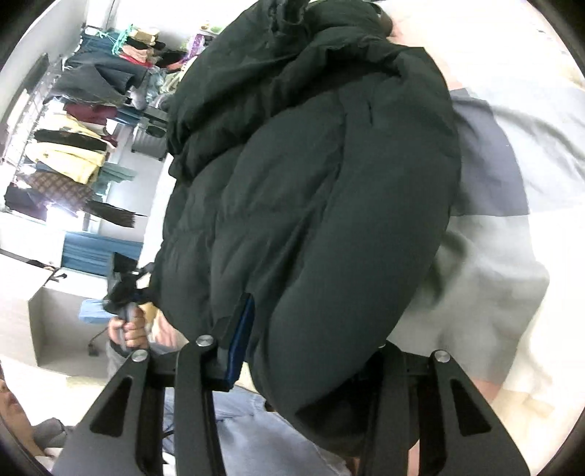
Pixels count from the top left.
At which pixel can you see any jacket, and how far away, in cm?
=> 311,176, 17.7 cm
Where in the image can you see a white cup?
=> can't see any white cup
